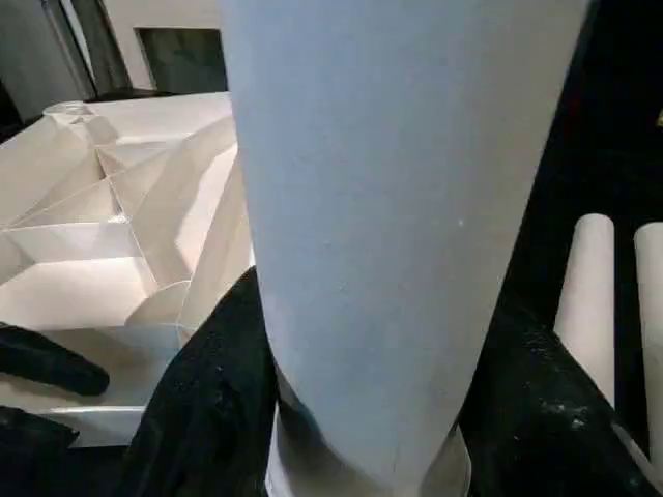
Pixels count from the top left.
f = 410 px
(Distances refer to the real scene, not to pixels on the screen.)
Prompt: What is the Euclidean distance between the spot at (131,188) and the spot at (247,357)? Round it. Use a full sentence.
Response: The real-world distance between the spot at (131,188) and the spot at (247,357) is approximately 16 in.

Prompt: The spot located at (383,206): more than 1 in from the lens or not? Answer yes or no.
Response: yes

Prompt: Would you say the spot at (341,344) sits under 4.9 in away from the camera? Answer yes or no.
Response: yes

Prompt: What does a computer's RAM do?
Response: It temporarily holds the data and programs the computer is currently using.

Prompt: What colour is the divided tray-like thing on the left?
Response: It is a creamy white.

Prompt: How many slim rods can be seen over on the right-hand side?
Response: There are two of them.

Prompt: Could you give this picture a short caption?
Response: Gripper close-up with a pale cylinder

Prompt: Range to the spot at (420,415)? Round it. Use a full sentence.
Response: The estimated depth of the spot at (420,415) from the camera is 3 in.

